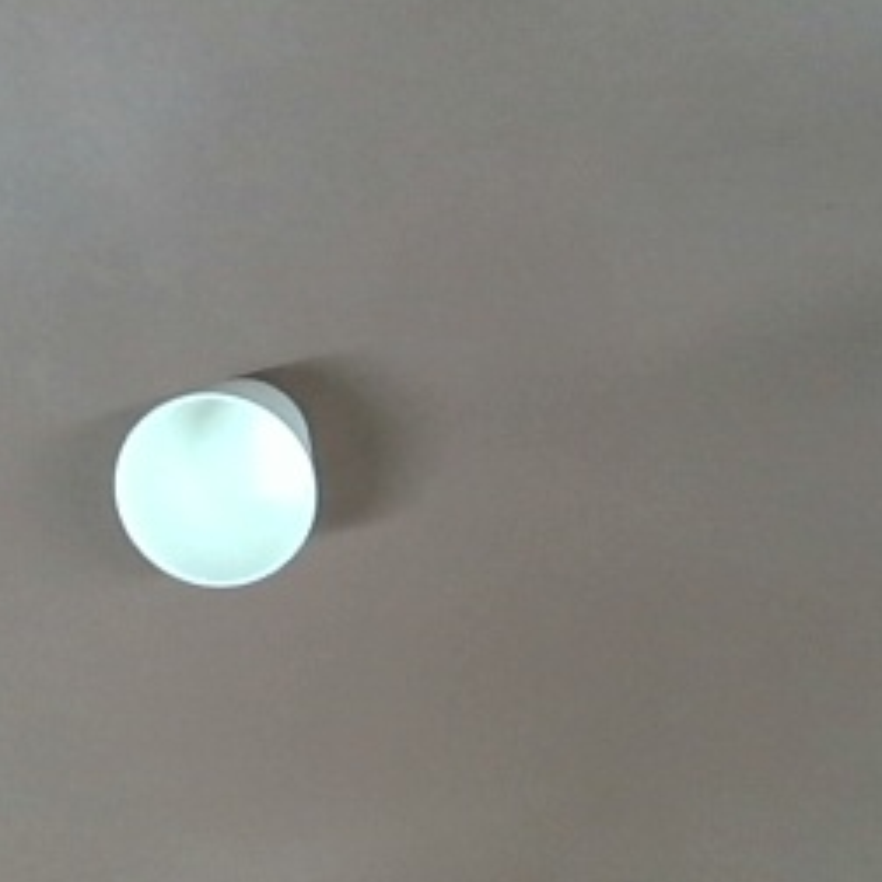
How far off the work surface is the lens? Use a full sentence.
The lens's height over the work surface is 57.5 centimetres.

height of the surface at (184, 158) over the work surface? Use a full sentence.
Relative to the work surface, the height of the surface at (184, 158) is 0.0 centimetres.

